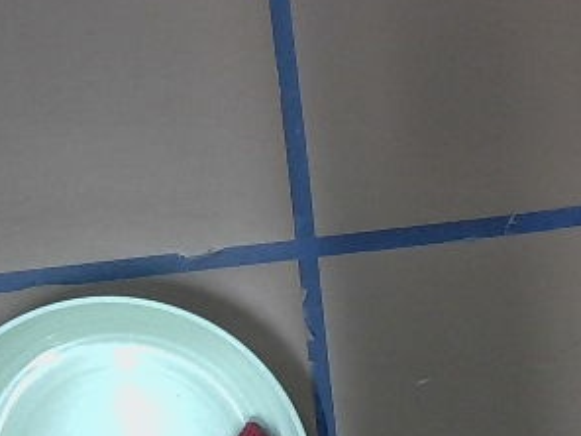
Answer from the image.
The distance from the camera to point (x=313, y=85) comes out to forty-four centimetres.
Point (x=228, y=185) lies at roughly forty-five centimetres from the camera.
A string stretched from point (x=83, y=173) to point (x=417, y=126) would measure sixteen centimetres.
The distance from the camera to point (x=305, y=435) is forty-six centimetres.
From where the picture was taken, point (x=417, y=126) is about forty-four centimetres away.
The camera sees point (x=203, y=177) at a depth of forty-five centimetres.
